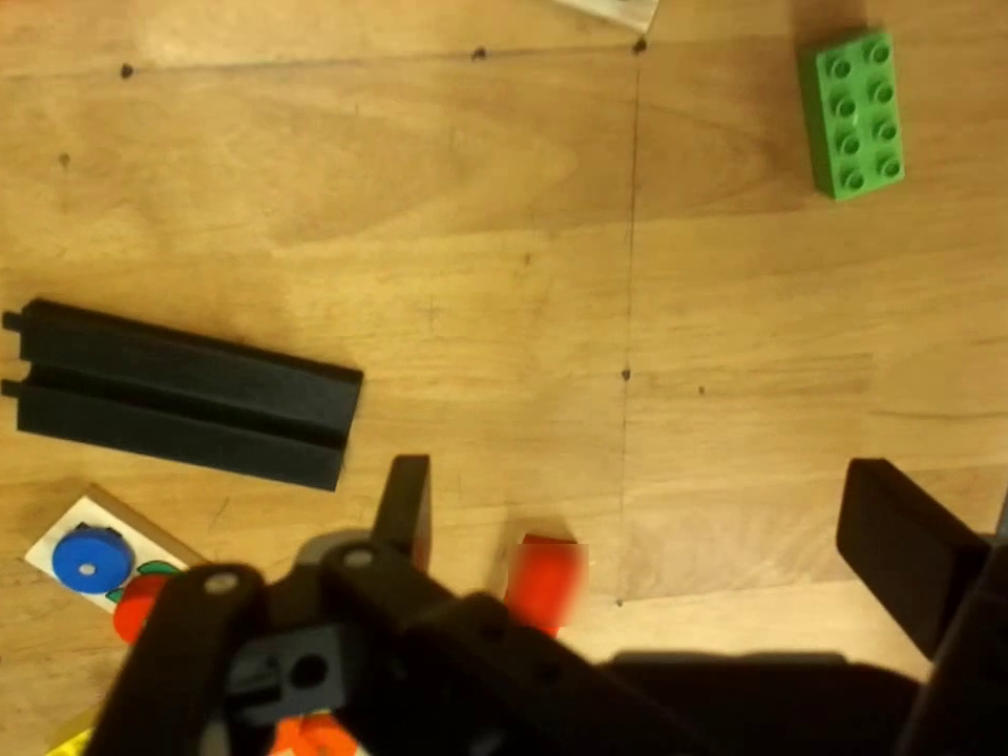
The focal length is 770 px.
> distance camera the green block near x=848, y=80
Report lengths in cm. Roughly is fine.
~32 cm.
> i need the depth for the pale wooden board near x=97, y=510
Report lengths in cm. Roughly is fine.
~39 cm.
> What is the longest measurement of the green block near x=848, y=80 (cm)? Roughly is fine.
~6 cm.
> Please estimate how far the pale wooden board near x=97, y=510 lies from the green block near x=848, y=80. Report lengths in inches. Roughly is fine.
~16 in.
